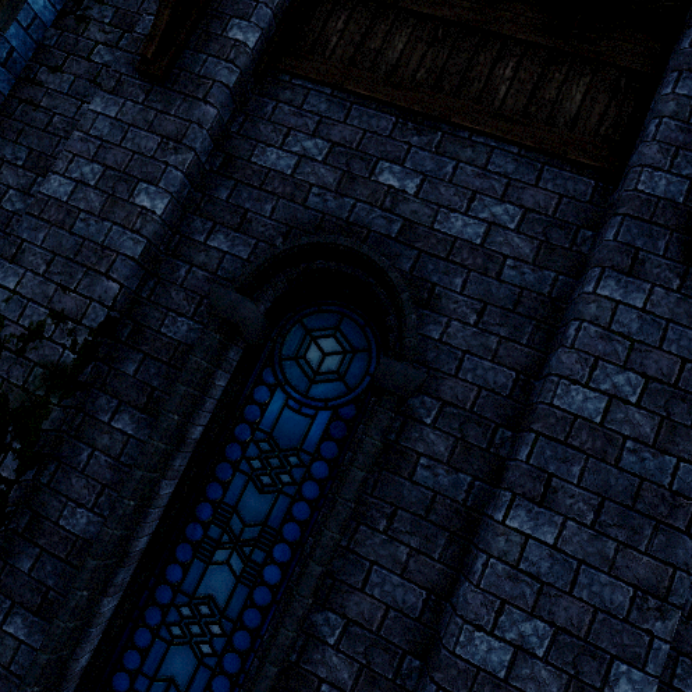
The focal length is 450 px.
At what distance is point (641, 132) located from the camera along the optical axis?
10.6ft

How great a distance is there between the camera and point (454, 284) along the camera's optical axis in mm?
3187

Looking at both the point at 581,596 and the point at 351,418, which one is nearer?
the point at 581,596

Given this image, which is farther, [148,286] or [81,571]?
[148,286]

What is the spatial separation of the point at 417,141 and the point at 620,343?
201 centimetres

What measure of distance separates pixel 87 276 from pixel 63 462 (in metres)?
1.34

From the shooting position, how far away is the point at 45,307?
3.02 meters

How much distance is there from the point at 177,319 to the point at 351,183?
1.66 m

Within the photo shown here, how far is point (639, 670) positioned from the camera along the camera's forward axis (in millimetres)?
2321

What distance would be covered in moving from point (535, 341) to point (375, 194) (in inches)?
61.2

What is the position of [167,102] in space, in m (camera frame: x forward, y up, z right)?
(3.36, 1.82, -1.34)

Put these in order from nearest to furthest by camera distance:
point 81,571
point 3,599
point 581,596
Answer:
point 581,596 < point 81,571 < point 3,599

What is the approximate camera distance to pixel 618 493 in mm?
2537

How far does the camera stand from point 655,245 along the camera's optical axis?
2874 millimetres

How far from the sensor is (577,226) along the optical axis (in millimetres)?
3241

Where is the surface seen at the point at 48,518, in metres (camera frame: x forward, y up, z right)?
(2.94, -1.21, -2.09)

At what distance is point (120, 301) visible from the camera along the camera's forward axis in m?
3.12

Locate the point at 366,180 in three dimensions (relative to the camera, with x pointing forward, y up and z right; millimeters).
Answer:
(3426, 1234, 148)

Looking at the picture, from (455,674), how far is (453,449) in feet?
4.06

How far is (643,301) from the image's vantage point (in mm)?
2794

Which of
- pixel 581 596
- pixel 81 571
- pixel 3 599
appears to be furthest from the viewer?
pixel 3 599

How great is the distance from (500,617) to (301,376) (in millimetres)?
2060
